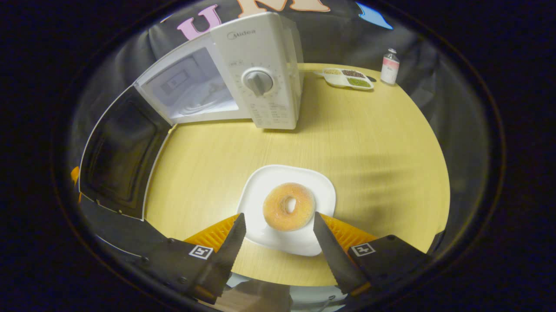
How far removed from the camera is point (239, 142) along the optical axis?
29.1cm

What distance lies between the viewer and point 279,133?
0.927 ft

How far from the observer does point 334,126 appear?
0.875ft

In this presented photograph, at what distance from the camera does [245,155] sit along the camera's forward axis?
27.1 cm

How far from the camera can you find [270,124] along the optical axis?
0.849 ft

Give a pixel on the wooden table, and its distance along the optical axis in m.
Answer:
[369, 143], 0.231 m

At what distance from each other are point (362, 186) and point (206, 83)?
556 millimetres

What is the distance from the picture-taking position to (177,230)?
208 mm

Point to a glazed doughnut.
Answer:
(288, 206)

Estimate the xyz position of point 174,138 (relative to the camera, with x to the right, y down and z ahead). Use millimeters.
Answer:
(-346, -79, 362)

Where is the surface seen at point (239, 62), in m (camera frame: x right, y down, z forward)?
(-0.053, -0.149, 0.136)

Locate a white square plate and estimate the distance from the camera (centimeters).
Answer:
(265,186), 22.9 centimeters

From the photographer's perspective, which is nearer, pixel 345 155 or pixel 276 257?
pixel 276 257

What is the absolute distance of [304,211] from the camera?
0.588 ft

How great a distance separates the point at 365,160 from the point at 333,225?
6.48 inches

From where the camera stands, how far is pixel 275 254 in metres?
0.169

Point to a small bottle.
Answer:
[389, 66]

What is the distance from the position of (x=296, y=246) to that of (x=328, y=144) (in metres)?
0.212

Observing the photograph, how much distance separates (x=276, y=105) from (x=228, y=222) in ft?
0.654

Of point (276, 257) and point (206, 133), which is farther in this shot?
point (206, 133)

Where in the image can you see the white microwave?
(260, 69)

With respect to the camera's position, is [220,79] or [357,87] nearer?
[357,87]
